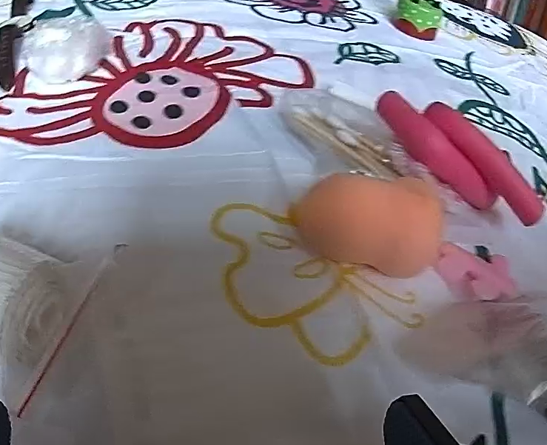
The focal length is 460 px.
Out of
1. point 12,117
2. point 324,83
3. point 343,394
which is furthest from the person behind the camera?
point 324,83

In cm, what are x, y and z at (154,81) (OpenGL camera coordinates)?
(-6.8, 8.5, -25.4)

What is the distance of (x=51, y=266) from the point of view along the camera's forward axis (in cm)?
12.2

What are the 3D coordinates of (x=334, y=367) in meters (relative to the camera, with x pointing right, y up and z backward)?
(0.022, -0.048, -0.149)

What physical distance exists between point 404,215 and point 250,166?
0.08 m

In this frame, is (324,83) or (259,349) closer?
(259,349)

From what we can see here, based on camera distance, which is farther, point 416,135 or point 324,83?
point 324,83

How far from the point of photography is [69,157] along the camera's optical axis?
0.20 metres

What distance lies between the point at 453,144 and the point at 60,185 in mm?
178

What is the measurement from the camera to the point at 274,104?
25.4 cm

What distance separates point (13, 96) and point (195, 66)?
0.370ft

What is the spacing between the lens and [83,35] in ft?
0.77

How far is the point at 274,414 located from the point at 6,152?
0.17 m

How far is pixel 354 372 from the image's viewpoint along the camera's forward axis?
14.9cm

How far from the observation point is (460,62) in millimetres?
369

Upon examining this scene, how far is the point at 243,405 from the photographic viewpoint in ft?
0.44

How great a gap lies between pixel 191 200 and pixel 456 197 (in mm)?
123

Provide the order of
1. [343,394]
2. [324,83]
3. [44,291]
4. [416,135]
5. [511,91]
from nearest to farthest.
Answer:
[44,291], [343,394], [416,135], [324,83], [511,91]

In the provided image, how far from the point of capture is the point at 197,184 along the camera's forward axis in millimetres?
198

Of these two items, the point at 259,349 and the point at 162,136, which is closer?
the point at 259,349

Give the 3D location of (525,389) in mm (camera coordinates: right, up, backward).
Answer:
(100, -60, -149)

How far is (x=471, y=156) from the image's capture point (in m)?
0.20

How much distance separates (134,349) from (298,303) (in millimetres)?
61
